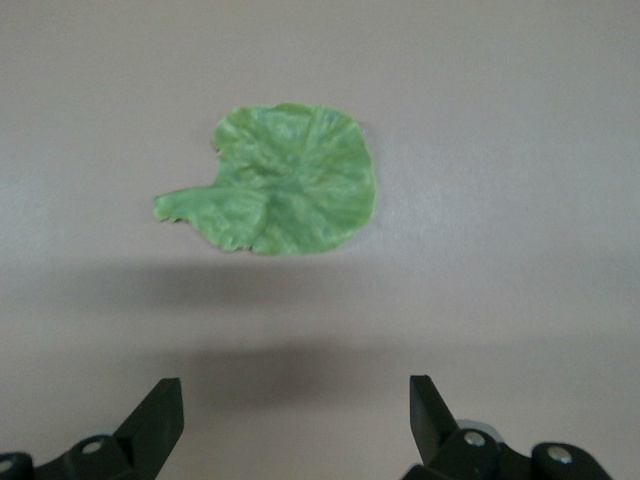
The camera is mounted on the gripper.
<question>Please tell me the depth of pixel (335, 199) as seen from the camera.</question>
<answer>26.1 cm.</answer>
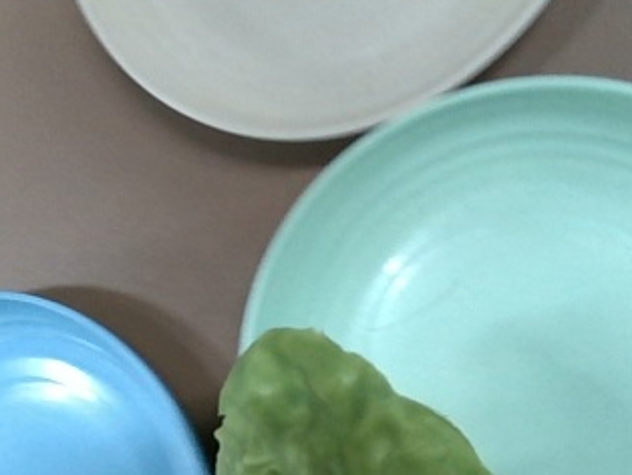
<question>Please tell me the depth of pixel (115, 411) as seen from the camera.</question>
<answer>32.6 cm.</answer>
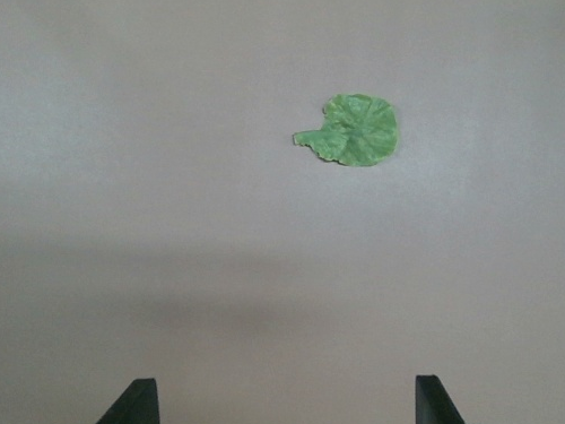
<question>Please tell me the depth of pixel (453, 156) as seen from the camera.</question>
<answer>61.9 cm.</answer>
